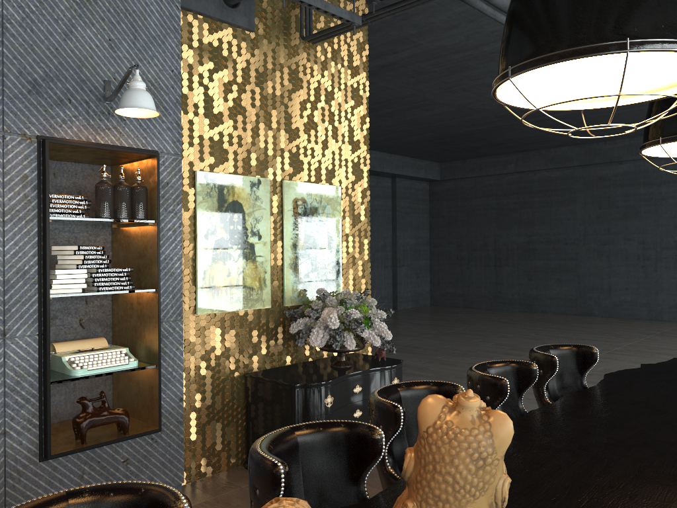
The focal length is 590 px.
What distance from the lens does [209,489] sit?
13.8ft

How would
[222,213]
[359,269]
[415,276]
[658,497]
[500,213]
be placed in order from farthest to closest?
[415,276] → [500,213] → [359,269] → [222,213] → [658,497]

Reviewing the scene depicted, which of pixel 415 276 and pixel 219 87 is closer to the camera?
pixel 219 87

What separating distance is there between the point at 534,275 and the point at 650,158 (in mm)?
4047

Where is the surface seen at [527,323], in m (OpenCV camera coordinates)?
(4.35, 1.74, 13.46)

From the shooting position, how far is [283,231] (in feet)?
16.4

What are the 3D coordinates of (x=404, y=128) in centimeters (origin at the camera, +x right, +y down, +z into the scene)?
(142, -258, 1265)

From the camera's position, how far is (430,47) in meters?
7.63

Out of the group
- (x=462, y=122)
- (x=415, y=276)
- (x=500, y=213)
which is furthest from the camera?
(x=415, y=276)

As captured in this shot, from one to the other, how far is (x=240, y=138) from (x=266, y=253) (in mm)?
951

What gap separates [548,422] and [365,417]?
91.7 inches

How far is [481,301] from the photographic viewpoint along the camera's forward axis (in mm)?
16875

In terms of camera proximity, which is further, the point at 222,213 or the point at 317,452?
the point at 222,213

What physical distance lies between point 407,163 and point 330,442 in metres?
14.9

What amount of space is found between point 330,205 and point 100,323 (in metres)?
2.23

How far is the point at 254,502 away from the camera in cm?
174

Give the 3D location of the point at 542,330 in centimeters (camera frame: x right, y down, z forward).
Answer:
(429, 173, 1233)

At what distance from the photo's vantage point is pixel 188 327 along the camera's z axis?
4.33m

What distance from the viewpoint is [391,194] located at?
55.8ft

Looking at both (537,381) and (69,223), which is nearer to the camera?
(537,381)

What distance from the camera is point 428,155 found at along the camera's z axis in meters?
16.2

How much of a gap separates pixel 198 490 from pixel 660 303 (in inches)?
502

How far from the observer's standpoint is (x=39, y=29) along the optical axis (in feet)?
11.0
